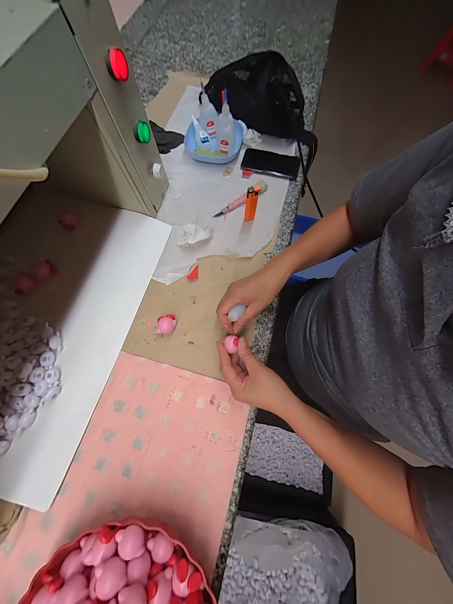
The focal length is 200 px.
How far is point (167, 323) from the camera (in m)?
0.358
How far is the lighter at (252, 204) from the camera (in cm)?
40.8
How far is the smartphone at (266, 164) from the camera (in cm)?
49.2
